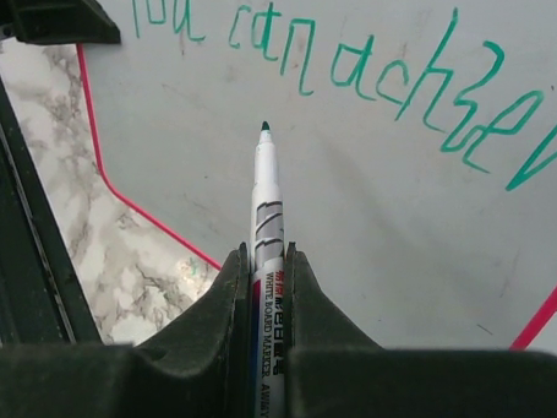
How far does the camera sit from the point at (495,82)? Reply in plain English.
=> The distance from the camera to the point at (495,82) comes out to 18.1cm.
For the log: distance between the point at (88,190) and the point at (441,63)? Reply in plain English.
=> distance from the point at (88,190) to the point at (441,63) is roughly 44.1cm
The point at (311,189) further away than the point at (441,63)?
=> yes
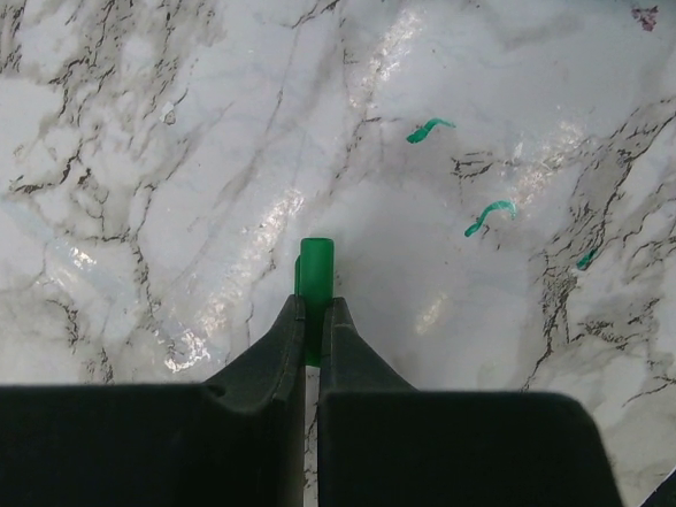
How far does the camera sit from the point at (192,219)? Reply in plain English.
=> The distance from the camera to the point at (192,219) comes out to 15.6cm.
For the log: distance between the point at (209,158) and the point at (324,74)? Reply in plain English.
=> distance from the point at (209,158) to the point at (324,74) is roughly 4.8cm
